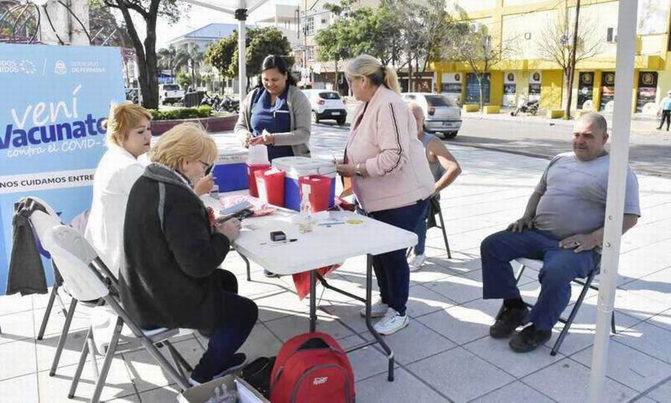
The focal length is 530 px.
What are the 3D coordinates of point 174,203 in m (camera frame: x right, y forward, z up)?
(-0.61, 2.04, -0.01)

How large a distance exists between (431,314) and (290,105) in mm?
1731

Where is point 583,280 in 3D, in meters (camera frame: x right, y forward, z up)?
(1.63, 3.52, -0.52)

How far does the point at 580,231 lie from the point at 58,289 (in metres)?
3.03

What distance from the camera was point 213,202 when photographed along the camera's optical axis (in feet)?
10.6

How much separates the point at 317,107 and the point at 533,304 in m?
16.2

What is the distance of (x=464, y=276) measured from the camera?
4.11 metres

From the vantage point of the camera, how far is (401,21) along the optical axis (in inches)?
1216

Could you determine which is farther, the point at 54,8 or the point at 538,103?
the point at 538,103

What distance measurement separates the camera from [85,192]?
3686mm

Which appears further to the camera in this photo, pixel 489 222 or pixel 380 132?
pixel 489 222

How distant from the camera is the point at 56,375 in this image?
275 cm

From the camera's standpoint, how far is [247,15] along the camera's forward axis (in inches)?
257

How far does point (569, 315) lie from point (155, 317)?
2.27 meters

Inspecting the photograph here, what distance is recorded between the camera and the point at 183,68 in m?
78.9

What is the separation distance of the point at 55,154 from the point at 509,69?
28775mm

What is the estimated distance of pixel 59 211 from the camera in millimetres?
3611

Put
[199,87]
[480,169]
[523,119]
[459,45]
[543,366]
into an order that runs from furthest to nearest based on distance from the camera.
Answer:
[199,87], [459,45], [523,119], [480,169], [543,366]

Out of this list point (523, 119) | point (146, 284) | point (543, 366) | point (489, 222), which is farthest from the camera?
point (523, 119)

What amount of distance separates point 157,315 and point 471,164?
830 centimetres

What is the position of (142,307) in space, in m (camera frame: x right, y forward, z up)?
(-0.78, 2.16, -0.43)

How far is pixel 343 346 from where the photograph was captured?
3.07 metres
